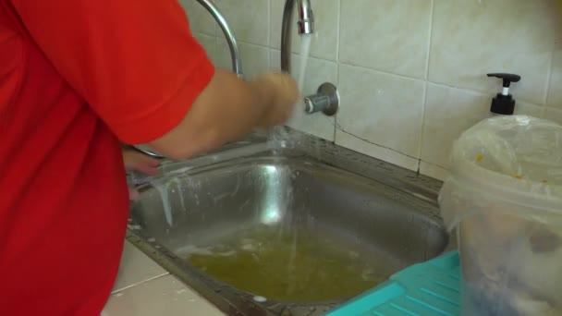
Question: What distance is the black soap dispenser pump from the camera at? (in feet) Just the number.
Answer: 4.7

